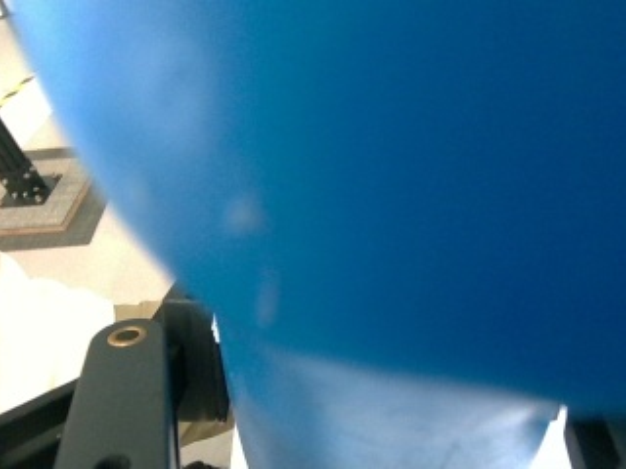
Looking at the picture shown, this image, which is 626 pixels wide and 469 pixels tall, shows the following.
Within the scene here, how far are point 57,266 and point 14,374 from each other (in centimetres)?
114.0

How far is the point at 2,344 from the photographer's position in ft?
1.169

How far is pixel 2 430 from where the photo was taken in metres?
0.071

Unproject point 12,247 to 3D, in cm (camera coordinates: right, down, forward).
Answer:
(-101.0, 4.2, 141.9)

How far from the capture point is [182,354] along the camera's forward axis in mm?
87

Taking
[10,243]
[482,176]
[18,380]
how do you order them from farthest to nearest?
[10,243], [18,380], [482,176]

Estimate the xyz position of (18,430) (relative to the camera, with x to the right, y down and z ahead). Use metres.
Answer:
(-0.050, 0.034, 0.072)

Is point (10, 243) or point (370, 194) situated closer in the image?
point (370, 194)

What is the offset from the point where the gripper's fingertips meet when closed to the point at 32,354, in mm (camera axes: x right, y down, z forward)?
(-253, 98, 254)

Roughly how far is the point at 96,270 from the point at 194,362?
1.375m

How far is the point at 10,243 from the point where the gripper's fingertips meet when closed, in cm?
168.2

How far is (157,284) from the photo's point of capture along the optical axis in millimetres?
1227

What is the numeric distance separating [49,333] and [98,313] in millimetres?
53

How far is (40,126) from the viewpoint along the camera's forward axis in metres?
2.014

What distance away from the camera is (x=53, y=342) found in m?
0.389

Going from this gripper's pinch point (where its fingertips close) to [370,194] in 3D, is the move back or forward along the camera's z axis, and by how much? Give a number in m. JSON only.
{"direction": "back", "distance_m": 0.067}

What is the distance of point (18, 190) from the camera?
161.9cm

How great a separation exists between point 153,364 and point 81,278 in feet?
4.564

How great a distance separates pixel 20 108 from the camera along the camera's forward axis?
2.168 m

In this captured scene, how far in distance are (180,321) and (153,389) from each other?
0.019 metres

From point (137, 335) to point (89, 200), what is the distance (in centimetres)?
167.4

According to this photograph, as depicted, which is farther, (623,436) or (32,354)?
(32,354)

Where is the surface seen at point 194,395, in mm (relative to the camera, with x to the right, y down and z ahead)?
(-25, 34, 90)

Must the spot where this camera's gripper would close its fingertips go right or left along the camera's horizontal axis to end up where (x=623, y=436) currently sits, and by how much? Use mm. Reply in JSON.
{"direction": "right", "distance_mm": 35}

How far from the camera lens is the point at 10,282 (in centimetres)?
42.2

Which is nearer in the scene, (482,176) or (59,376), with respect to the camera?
(482,176)

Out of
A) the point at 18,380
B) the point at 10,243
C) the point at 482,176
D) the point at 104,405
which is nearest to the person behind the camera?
the point at 482,176
